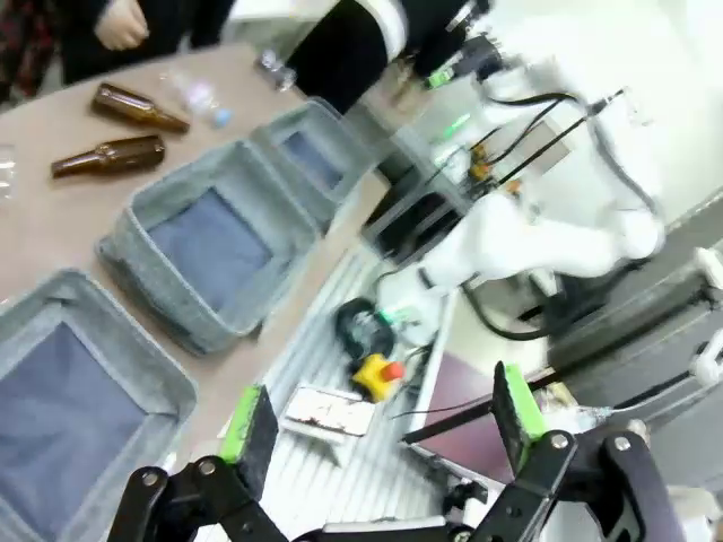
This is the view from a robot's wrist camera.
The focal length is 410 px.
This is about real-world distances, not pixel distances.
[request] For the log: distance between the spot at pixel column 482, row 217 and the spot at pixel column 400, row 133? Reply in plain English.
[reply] I get 1164 millimeters.
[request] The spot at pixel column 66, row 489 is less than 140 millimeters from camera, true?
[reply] No
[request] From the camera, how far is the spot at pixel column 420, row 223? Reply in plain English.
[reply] I'd say 2519 millimeters.
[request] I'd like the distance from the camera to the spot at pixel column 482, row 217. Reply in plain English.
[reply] Roughly 857 millimeters from the viewpoint.
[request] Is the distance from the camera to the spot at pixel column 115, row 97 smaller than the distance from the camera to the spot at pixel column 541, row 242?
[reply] Yes
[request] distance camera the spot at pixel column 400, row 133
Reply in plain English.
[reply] Roughly 1876 millimeters from the viewpoint.
